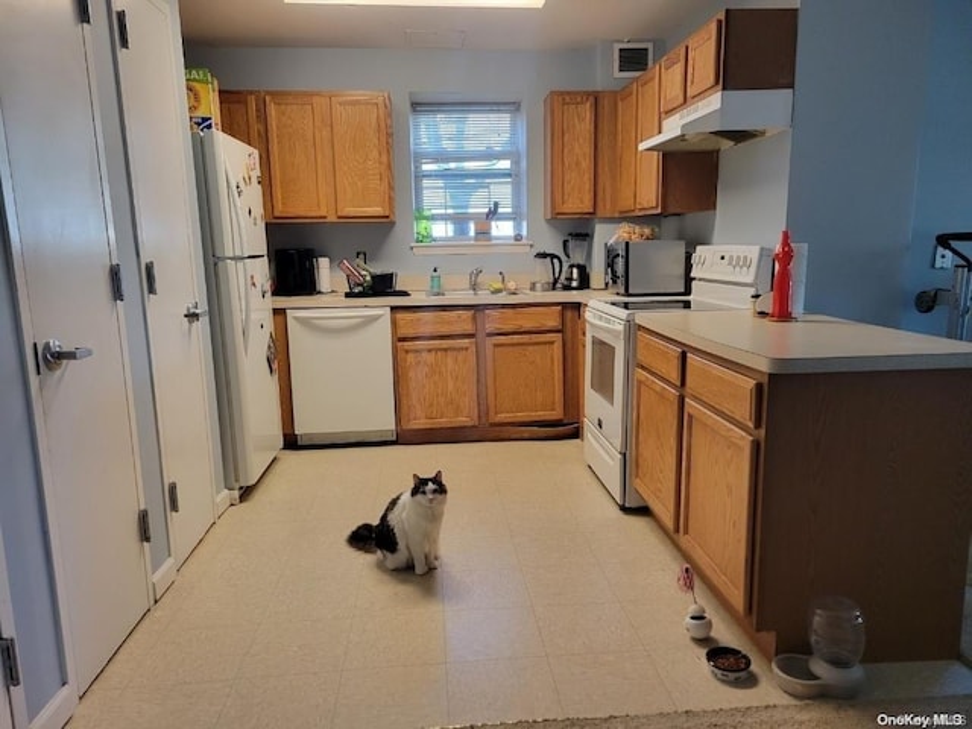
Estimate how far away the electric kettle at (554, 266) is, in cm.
451.2
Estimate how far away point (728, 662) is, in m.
1.812
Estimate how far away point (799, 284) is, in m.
2.361
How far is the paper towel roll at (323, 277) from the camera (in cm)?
424.6
